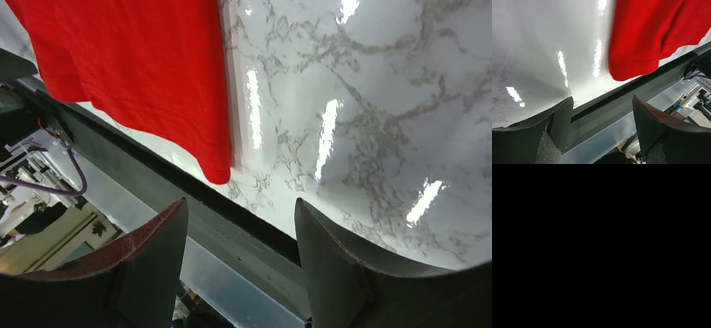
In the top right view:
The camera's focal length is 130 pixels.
The dark rail at (x=656, y=78), relative to the gripper: left side or right side? Tell me briefly. From what I can see, right.
What's the remaining forward stroke to the dark rail at (x=656, y=78)? Tell me briefly. 11.7 cm along the approach axis.
